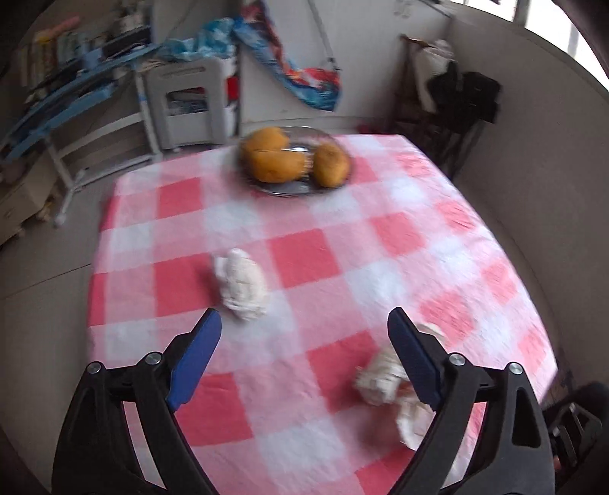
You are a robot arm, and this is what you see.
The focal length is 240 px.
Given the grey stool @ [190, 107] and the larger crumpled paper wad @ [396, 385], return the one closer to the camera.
larger crumpled paper wad

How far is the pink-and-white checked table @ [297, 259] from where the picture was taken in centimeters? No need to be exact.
22

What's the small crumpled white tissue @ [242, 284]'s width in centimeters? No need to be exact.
4

